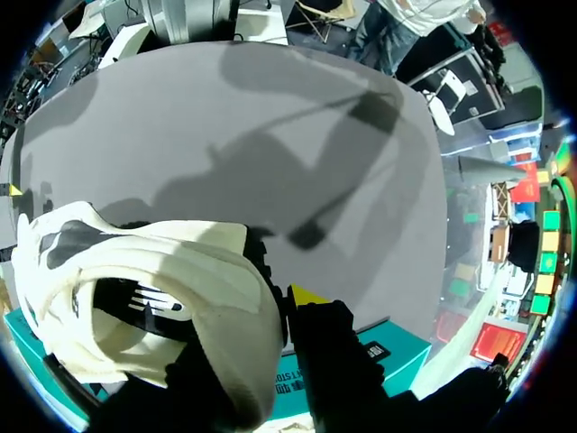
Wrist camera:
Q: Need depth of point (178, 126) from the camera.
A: Around 9.5 inches
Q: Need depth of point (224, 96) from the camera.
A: Around 10.2 inches
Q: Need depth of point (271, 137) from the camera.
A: Around 11.0 inches
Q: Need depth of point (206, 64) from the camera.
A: Around 9.7 inches
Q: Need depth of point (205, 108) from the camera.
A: Around 9.9 inches
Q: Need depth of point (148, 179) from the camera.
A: Around 9.1 inches
